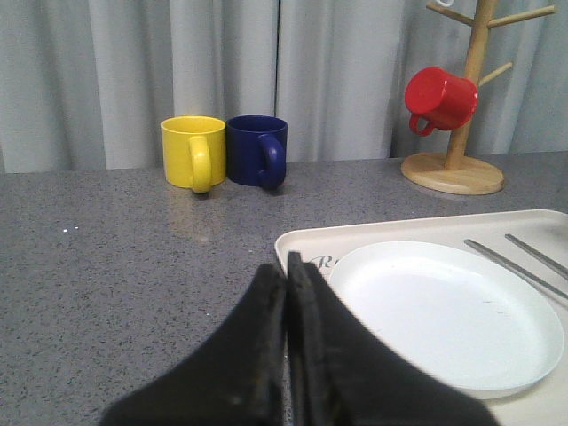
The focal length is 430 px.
Measure how far the spot at x=432, y=113 and the spot at x=130, y=356 are from each other. Answer in inches. A rough figure will do. Digits only.
=> 18
Tell me the distance between the camera and the spot at x=501, y=346. Answer in inches. A rough figure will do. Digits only.
=> 14
Give me the range from the camera to the spot at x=215, y=223. Answer in inches. A rough figure will do. Digits only.
=> 20
Please report the distance between the lens and the spot at x=432, y=113. Answer in inches. A rough figure will do. Digits only.
=> 22
Is the spot at x=500, y=314 nearer the camera than the spot at x=417, y=221, or is it the reverse?
=> spot at x=500, y=314
Give the depth of the spot at x=319, y=134 relative to the camera. Answer in inches. A rough figure will do. Digits only.
=> 28
If you stretched a string from the spot at x=215, y=223 straight to the spot at x=501, y=346, how long would it be in inches? A rough figure will do. Digits only.
=> 12
